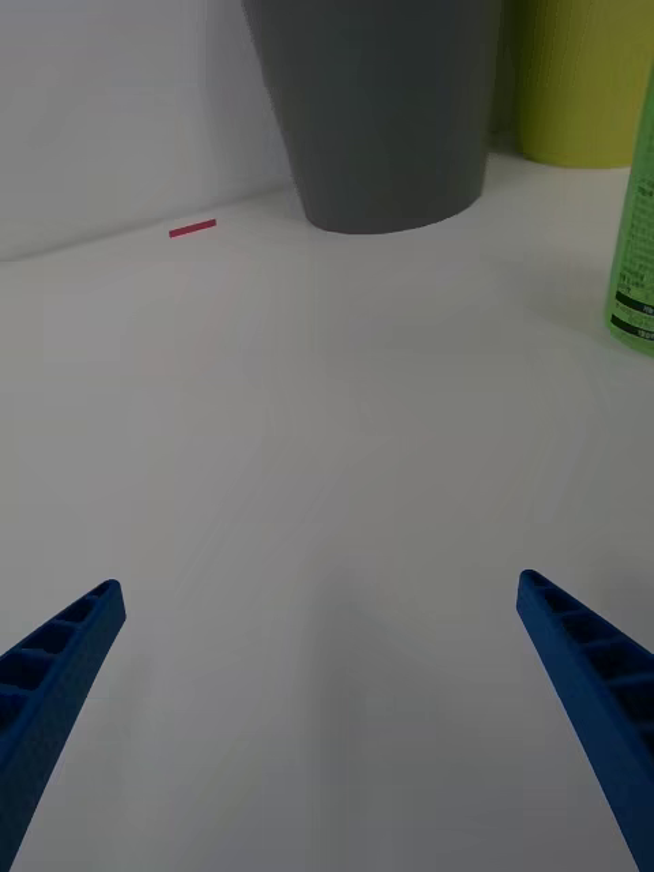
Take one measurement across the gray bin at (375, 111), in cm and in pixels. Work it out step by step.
True size ≈ 15.9 cm
Edges: (277, 117), (489, 117)
Apparent size = 489 − 277 = 212 px
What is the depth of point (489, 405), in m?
0.25
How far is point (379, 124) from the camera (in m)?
0.36
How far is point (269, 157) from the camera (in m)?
0.52
